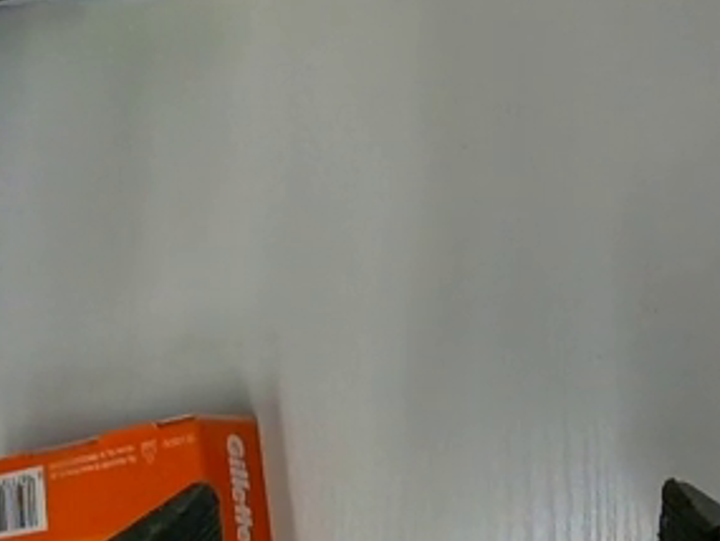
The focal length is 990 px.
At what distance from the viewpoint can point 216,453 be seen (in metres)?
0.255

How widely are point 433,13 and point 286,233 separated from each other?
0.231ft

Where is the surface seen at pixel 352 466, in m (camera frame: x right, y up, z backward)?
(-0.002, -0.051, -0.255)

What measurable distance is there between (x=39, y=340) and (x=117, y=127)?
0.072m

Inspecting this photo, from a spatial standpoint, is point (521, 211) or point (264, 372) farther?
point (264, 372)

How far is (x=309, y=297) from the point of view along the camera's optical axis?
0.888 feet

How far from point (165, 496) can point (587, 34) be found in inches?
6.15

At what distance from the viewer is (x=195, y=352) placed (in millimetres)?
289

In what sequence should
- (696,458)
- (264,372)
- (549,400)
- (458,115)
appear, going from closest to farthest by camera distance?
(696,458) → (549,400) → (458,115) → (264,372)

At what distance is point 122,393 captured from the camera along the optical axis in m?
0.303

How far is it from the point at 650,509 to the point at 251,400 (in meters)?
0.115

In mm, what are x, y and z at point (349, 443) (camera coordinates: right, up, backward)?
(-2, -45, -256)

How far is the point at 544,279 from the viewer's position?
0.235 meters

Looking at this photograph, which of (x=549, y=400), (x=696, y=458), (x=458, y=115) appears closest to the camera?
(x=696, y=458)

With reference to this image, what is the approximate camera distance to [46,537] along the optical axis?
276 mm

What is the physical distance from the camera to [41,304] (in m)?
0.327

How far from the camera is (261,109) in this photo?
0.290 metres

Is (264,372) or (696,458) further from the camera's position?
(264,372)

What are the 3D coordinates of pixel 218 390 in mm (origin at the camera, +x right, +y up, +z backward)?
(-40, -34, -283)

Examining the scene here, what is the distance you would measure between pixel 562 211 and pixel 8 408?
19.6 cm

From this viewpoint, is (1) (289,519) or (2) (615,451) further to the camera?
(1) (289,519)

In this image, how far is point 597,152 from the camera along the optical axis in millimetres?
233

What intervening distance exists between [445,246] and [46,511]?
0.440 feet
